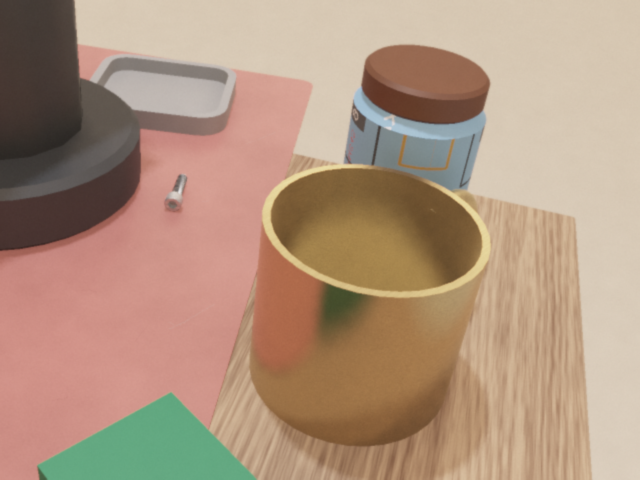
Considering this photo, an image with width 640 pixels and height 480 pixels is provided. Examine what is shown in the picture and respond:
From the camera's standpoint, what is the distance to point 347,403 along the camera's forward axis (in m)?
0.284

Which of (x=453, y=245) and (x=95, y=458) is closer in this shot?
(x=95, y=458)

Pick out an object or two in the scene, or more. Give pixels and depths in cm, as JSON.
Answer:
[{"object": "mug", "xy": [354, 335], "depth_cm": 26.4}]

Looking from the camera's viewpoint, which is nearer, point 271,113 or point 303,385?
point 303,385

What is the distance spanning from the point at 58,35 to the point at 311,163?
17.2cm

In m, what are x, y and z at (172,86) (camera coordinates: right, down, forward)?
(-0.102, -0.106, 0.526)

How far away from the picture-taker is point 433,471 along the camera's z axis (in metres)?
0.292

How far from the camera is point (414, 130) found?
34.0 centimetres

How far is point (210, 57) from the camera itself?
2805mm

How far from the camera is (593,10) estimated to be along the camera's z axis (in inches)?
151.49

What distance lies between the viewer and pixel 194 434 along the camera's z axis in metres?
0.224

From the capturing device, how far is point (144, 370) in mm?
315

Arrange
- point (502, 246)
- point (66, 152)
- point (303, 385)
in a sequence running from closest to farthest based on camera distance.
point (303, 385)
point (66, 152)
point (502, 246)

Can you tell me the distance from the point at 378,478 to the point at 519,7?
12.443ft

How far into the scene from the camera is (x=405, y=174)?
0.320 meters

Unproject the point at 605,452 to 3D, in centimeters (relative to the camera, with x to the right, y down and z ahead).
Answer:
(55.8, 41.5, 148.7)

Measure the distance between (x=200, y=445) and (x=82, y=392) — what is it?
100 mm

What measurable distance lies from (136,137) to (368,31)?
9.681 ft
